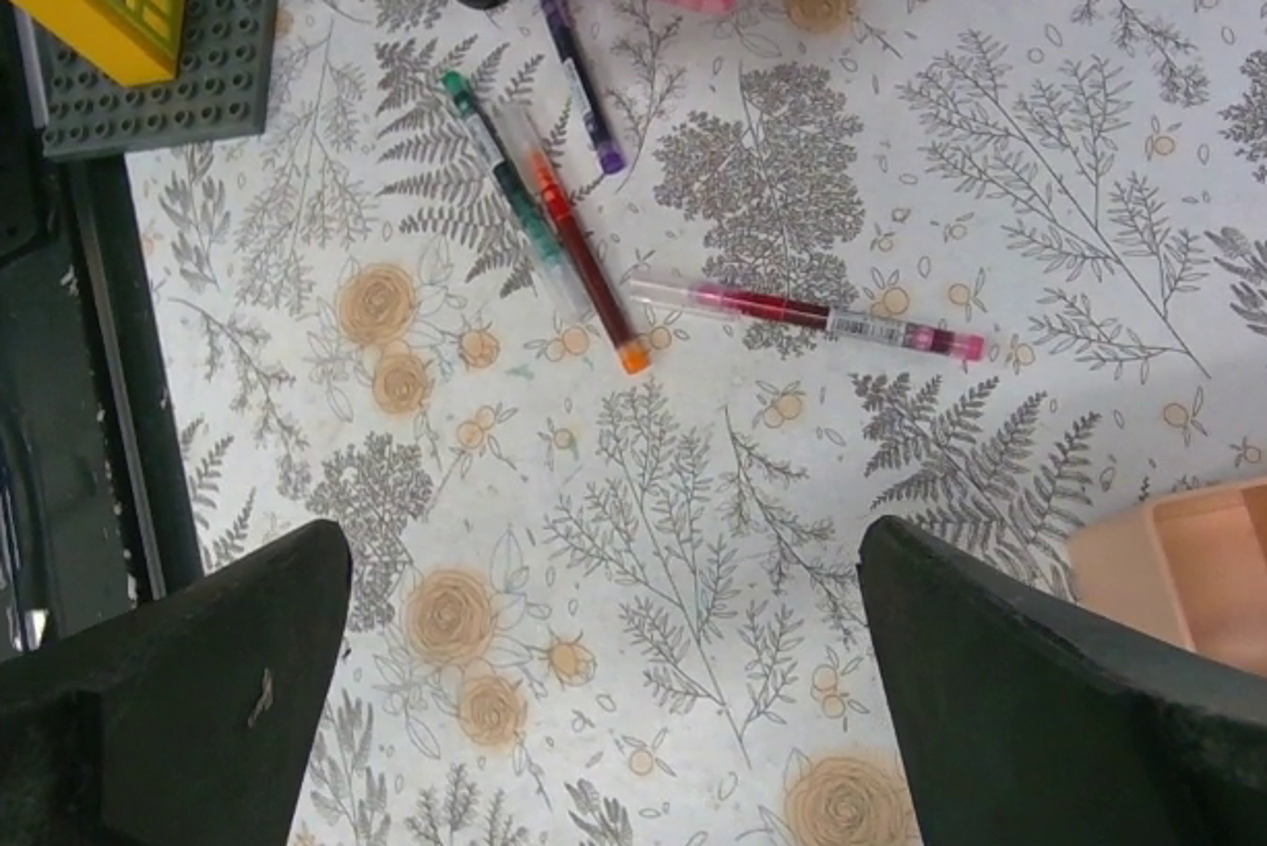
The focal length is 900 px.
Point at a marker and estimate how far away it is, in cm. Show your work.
Position in the image: (668, 292)
Endpoints: (628, 284), (984, 347)
Span in pixels = √((984 − 628)² + (347 − 284)²) = 362 px
Real span ≈ 14.3 cm
Distance from the camera = focal length × real span / span in pixels = 900 × 14.3 / 362 = 35.6 cm
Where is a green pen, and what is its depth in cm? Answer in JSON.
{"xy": [552, 263], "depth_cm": 39.4}
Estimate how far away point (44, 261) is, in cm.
46.3
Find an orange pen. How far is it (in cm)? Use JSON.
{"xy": [633, 350], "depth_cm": 37.2}
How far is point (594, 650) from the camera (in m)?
0.36
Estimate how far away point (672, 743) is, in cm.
34.2
